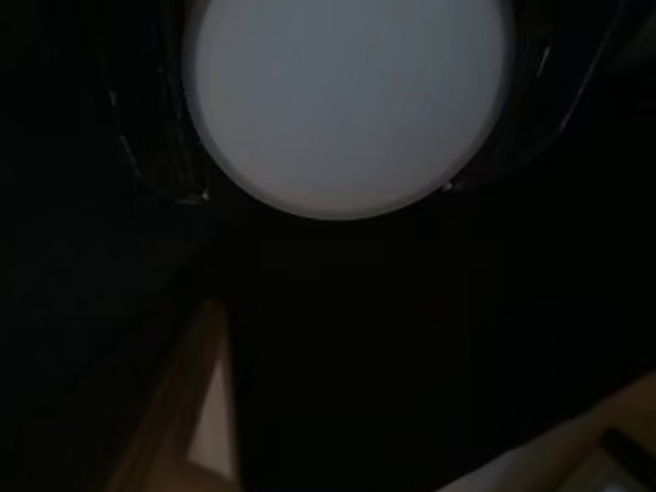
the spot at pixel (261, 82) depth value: 7 cm.
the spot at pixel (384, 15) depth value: 7 cm.
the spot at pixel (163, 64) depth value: 7 cm.
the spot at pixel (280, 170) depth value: 8 cm.
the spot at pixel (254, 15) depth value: 7 cm.
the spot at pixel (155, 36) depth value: 7 cm.
